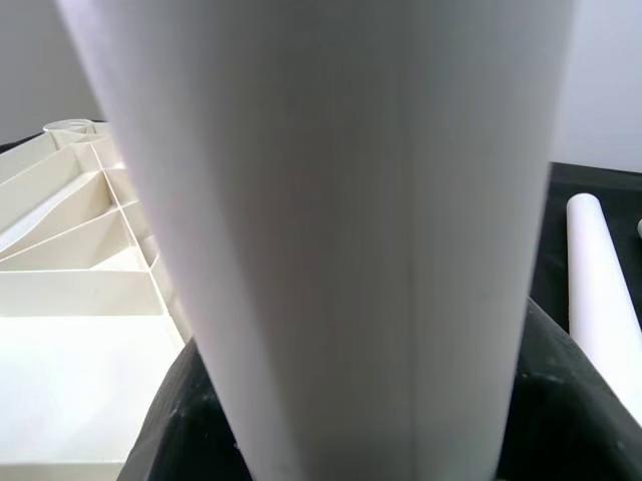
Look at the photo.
Determine the distance from pixel (574, 363) to the white leg near (351, 199). (Unit: metres) Return JSON.
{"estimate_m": 0.046}
Determine the distance from pixel (52, 205) to pixel (558, 367). (Unit: metres) Return JSON.
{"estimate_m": 0.335}
Determine the distance from pixel (50, 140) to pixel (624, 162). (Unit: metres) Return JSON.
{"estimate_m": 0.597}
Determine the distance from pixel (225, 28) to pixel (472, 300). (Unit: metres) Return JSON.
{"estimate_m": 0.043}
What distance separates the white leg near (351, 199) from the camera? (Unit: metres) Return JSON.
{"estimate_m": 0.045}
